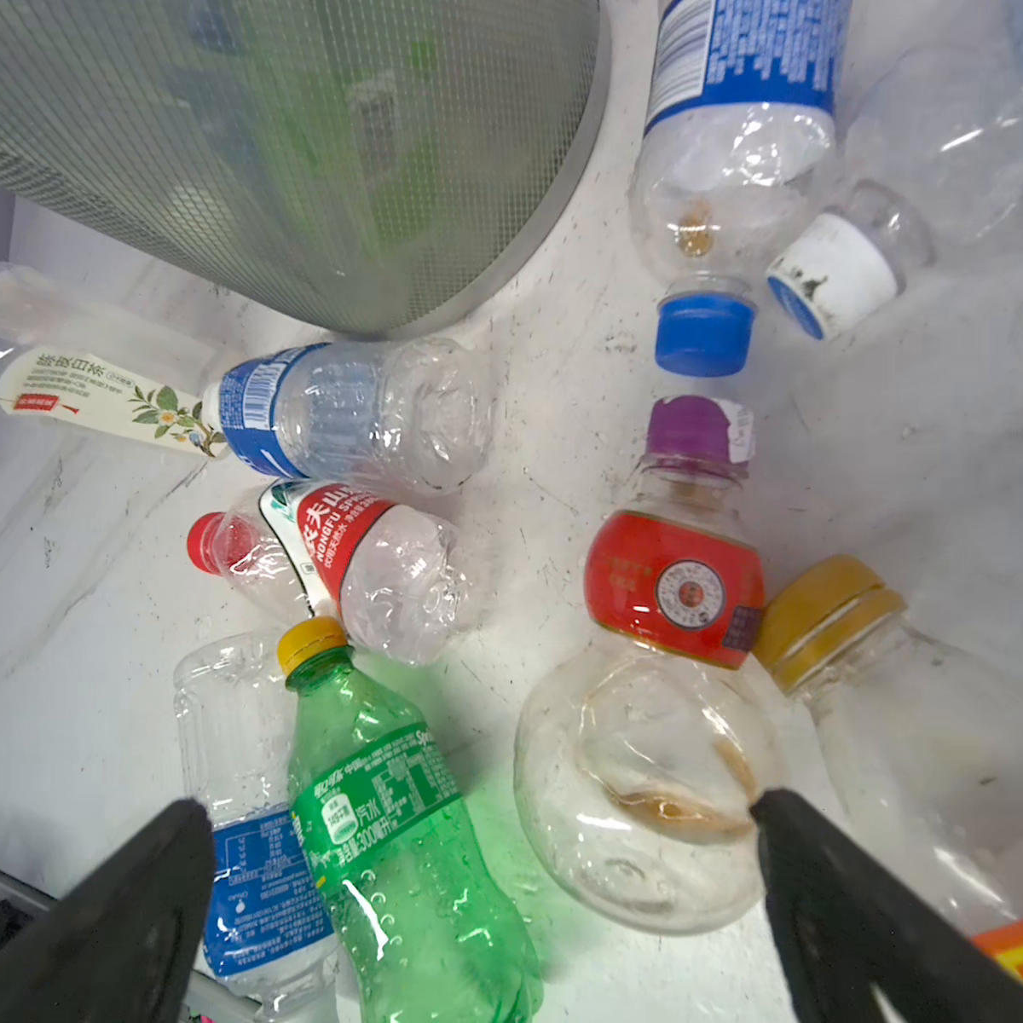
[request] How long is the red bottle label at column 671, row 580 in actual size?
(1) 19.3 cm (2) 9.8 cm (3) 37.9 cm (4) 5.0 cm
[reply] 4
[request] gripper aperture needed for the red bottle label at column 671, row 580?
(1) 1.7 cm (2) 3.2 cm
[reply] 2
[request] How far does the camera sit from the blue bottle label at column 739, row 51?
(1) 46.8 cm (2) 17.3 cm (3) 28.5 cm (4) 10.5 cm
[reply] 2
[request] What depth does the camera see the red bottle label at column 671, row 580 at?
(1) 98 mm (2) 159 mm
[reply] 2
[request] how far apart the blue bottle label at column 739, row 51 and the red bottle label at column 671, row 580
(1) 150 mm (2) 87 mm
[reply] 1
